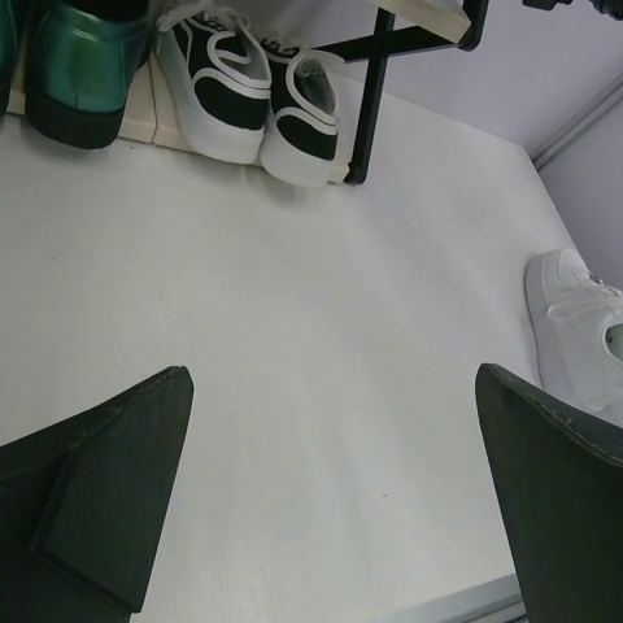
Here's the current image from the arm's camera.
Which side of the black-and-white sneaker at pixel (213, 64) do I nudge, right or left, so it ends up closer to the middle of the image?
left
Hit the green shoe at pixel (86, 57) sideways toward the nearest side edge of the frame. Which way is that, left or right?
left
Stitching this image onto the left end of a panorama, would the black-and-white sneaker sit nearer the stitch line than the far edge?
no
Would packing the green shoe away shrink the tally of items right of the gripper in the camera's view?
no
